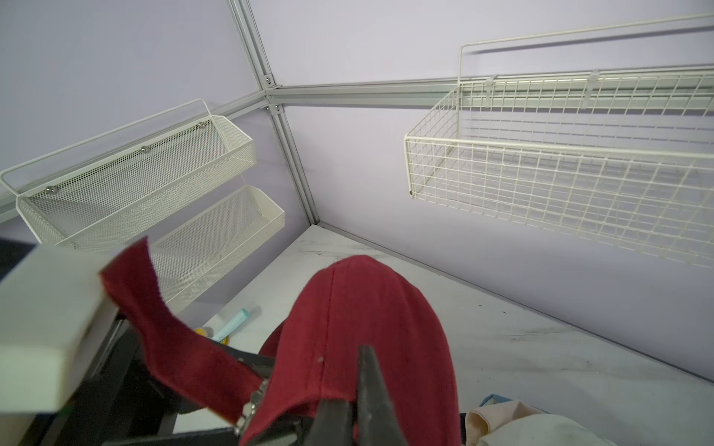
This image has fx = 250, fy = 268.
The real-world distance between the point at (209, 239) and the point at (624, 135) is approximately 0.738 meters.
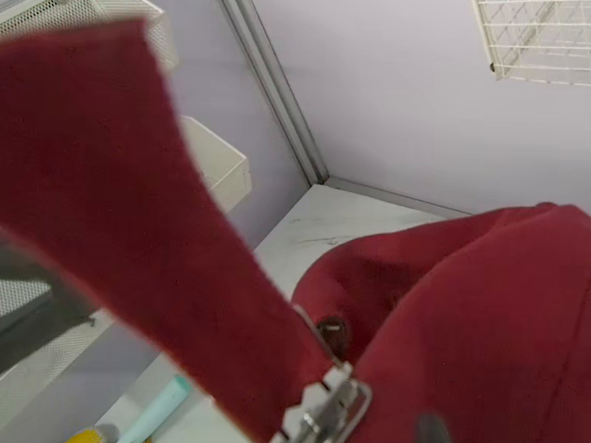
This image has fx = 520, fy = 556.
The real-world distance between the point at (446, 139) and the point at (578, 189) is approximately 0.166 meters.
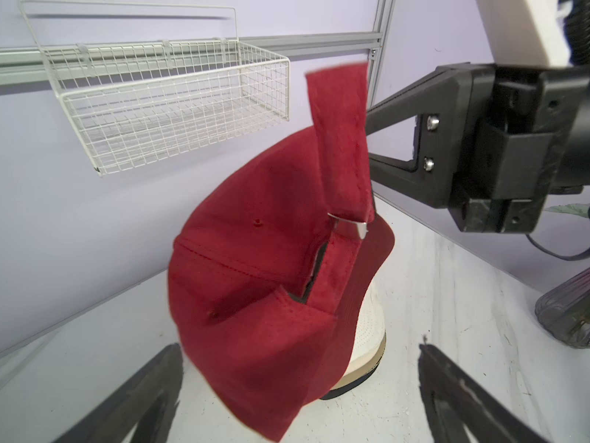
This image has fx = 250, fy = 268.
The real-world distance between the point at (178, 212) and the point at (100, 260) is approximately 0.158 meters.
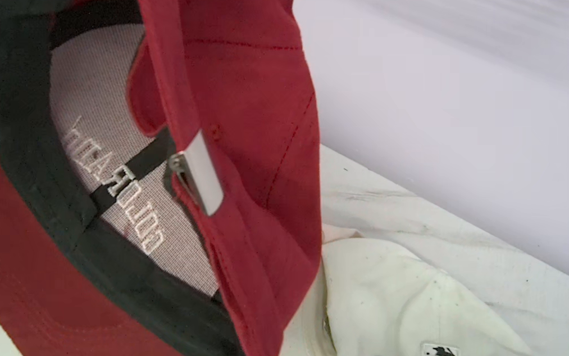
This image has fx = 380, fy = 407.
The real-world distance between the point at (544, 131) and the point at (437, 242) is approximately 0.169 meters.
